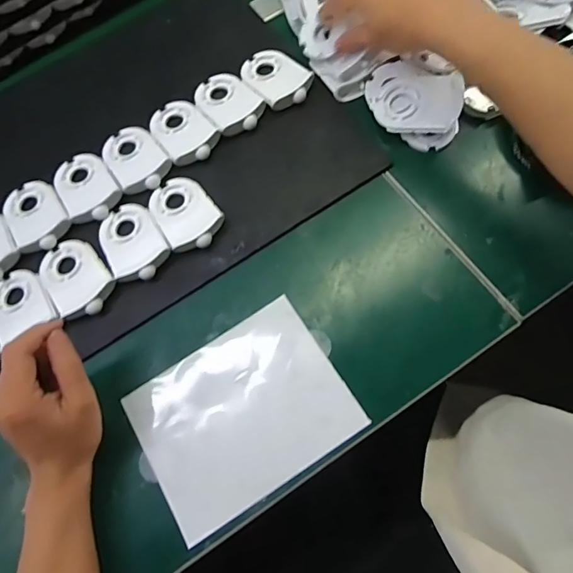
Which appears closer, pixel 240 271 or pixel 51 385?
pixel 51 385

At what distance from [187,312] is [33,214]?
20.3cm

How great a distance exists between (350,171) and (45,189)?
0.32 m

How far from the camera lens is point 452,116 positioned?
1.373 ft

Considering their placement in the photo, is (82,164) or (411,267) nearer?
(411,267)

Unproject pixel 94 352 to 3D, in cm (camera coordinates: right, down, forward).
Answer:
(-17.2, 5.9, 39.5)

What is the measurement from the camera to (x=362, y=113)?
0.46m

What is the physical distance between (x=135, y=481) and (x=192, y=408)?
73mm

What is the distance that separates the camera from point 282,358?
39.4 centimetres

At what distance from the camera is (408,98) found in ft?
1.44

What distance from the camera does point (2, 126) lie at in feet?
1.75

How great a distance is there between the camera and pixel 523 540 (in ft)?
0.83

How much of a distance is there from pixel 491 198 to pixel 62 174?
44.6cm

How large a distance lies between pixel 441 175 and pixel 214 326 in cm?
27.1

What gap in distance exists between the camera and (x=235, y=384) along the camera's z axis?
39.0cm

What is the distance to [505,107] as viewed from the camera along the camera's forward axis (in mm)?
344

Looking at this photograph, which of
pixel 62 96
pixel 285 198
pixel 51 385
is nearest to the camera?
pixel 51 385

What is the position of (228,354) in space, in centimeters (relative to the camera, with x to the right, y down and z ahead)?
(-5.3, 6.1, 39.8)

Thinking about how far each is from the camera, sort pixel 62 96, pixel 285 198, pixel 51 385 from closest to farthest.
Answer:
pixel 51 385, pixel 285 198, pixel 62 96

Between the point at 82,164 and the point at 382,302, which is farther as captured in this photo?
the point at 82,164

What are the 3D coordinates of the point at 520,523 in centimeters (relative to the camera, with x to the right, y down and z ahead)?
(14.1, 14.3, 26.5)

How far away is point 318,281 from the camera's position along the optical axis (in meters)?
0.41

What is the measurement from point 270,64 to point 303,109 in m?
0.07
